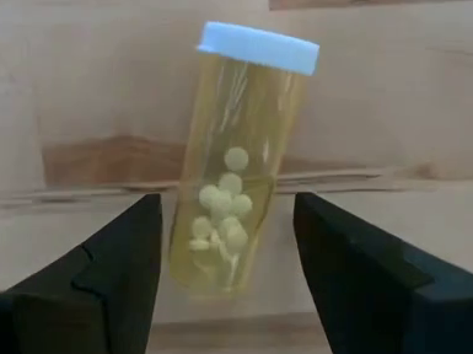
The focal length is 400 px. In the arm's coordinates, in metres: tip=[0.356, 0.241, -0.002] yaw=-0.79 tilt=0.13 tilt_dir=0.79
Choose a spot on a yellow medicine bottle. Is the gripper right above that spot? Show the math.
Yellow medicine bottle: pixel (240, 176)
Going straight down, the gripper lands at: (235, 208)
Gap right in the picture ~ 0.000 m
Gap up in the picture ~ 0.010 m
Picture right, in the arm's axes = (cos(yaw), sin(yaw)) = (cos(-0.79), sin(-0.79)) = (0.704, -0.710)
Picture up, in the arm's axes = (-sin(yaw), cos(yaw)) = (0.710, 0.704)
Move = gap right * picture right + gap up * picture up = 0.000 * (0.704, -0.710) + 0.010 * (0.710, 0.704) = (0.007, 0.007) m
New position = tip + move = (0.356, 0.241) + (0.007, 0.007) = (0.363, 0.248) m
Length of the move = sqrt(0.007**2 + 0.007**2) = 0.010 m
Lined up (within 0.02 m)? 0.010 < 0.02, so yes
